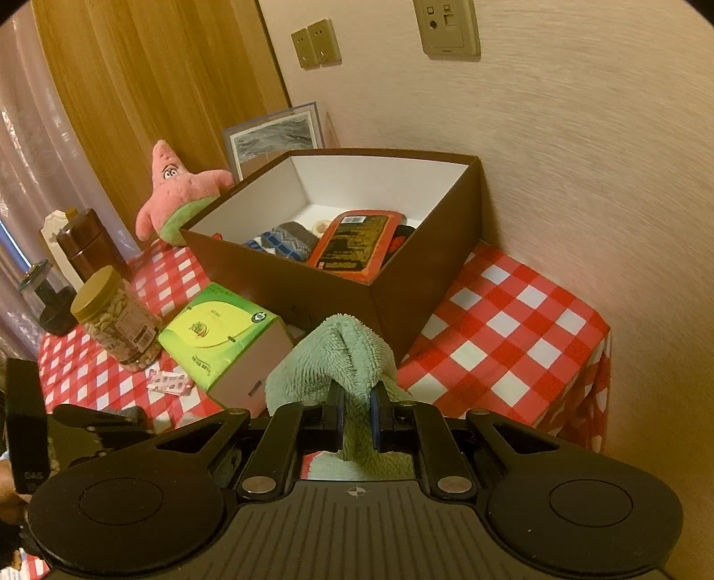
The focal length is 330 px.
Point 500,180 vs point 300,395, which is nearer the lens?
Answer: point 300,395
Which is the far one, point 494,175 or point 237,461?
Answer: point 494,175
Work out how far point 413,35 is from the camera's viewpoint. Report lengths in metres. Just the number.
Answer: 0.303
Point 487,440 is how far from the camera, in metres? Just the number.
Answer: 0.076
